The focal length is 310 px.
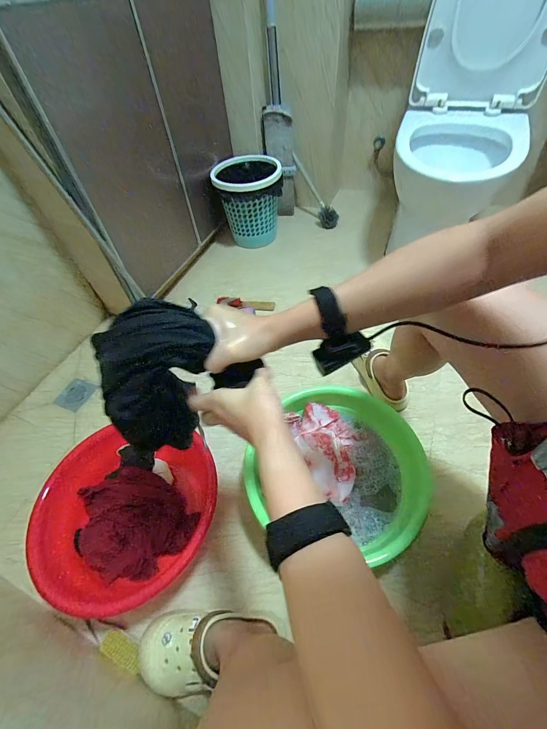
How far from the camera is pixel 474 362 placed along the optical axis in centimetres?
52.0

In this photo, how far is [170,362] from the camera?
0.330 meters

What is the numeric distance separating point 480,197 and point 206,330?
130.2 centimetres

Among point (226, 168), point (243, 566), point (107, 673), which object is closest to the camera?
point (107, 673)

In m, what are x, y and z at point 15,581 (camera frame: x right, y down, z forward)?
(-0.528, 0.444, 0.628)

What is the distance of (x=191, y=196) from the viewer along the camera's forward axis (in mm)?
1054

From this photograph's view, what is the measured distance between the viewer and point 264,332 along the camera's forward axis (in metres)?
0.343

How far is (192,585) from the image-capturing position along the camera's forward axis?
0.613 meters

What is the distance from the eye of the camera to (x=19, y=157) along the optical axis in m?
0.698

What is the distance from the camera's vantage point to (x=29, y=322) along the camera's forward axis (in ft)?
2.853

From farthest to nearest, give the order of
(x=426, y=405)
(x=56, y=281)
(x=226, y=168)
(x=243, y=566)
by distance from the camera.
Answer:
(x=226, y=168)
(x=56, y=281)
(x=426, y=405)
(x=243, y=566)

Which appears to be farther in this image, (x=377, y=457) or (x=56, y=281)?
(x=56, y=281)

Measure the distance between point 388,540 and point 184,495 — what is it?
1.459 feet

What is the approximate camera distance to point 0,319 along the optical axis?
2.592ft

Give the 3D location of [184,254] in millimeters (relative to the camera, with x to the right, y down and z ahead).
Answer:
(-367, -457, 1273)

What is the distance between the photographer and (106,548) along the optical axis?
0.637m

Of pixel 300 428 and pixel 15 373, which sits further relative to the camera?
pixel 15 373

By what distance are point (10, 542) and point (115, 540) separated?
0.859 feet

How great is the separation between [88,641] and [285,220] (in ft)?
4.698

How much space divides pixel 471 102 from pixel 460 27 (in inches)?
7.14

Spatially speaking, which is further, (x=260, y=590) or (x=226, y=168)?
(x=226, y=168)

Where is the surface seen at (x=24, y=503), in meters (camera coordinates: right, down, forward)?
(-0.605, 0.338, 0.748)

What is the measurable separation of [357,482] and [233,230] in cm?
103.5
